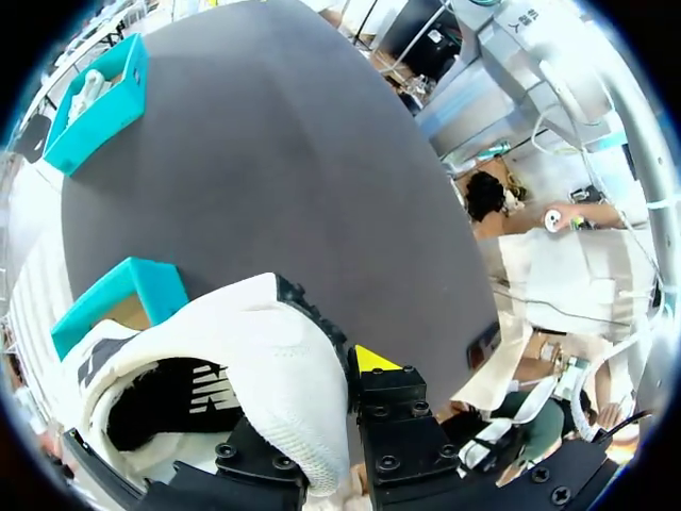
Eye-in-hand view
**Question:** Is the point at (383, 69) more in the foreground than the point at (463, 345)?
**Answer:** no

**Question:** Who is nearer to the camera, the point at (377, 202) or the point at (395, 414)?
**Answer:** the point at (395, 414)

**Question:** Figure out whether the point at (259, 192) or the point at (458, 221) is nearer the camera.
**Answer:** the point at (259, 192)

